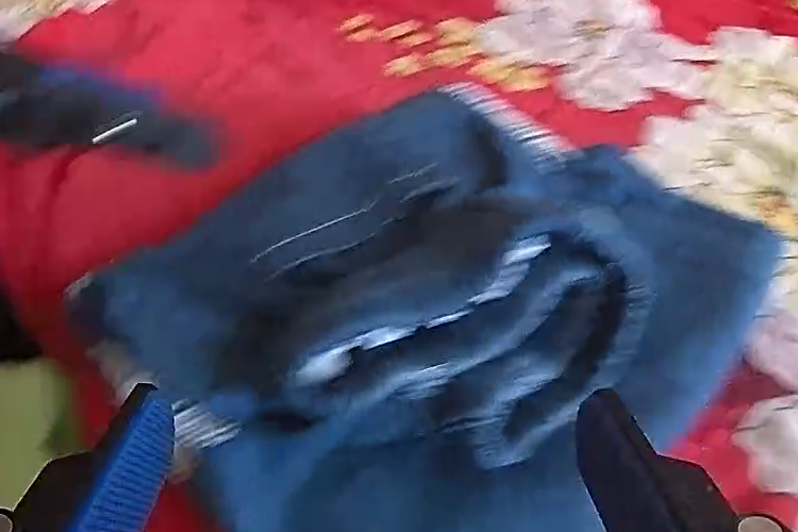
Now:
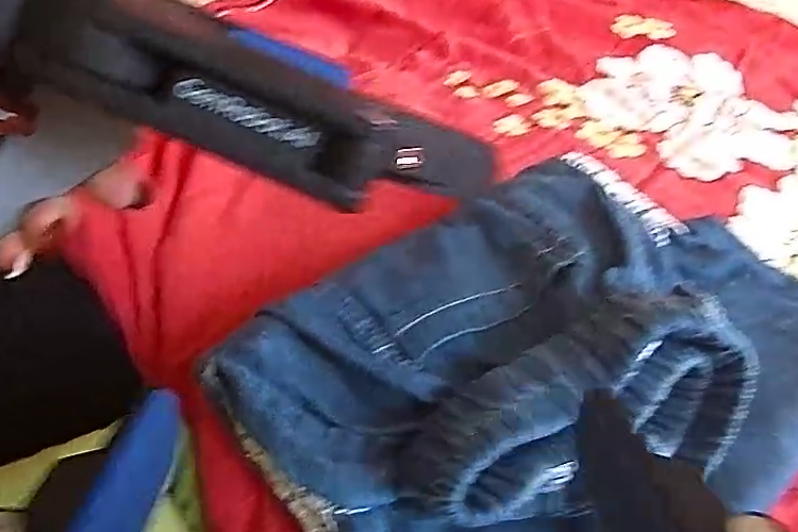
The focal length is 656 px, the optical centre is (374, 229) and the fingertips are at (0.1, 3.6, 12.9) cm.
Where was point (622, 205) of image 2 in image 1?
[505, 133]
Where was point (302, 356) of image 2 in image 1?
[173, 290]
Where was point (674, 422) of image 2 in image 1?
[557, 343]
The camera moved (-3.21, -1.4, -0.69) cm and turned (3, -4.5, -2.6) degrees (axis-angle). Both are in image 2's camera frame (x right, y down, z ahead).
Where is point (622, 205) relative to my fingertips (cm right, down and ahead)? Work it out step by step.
Same point in image 1: (505, 133)
Lens distortion: too large to triangulate
Depth ≈ 26.6 cm
Right of the camera ≈ 10.6 cm
Down from the camera ≈ -1.0 cm
Offset = (right, down, depth) − fingertips = (10.6, -1.0, 26.6) − (0.1, 3.6, 12.9) = (10.5, -4.6, 13.7) cm
Would the fingertips close on that exact spot? no
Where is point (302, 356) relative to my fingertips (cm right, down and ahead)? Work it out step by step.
Same point in image 1: (173, 290)
Lens distortion: too large to triangulate
Depth ≈ 22.0 cm
Right of the camera = (x − centre x) × depth / focal length = (302 − 374) × 22.0 / 656 = -2.4 cm
Down from the camera = (y − centre y) × depth / focal length = (356 − 229) × 22.0 / 656 = 4.3 cm
Offset = (right, down, depth) − fingertips = (-2.4, 4.3, 22.0) − (0.1, 3.6, 12.9) = (-2.5, 0.7, 9.1) cm
Would the fingertips close on that exact spot? no
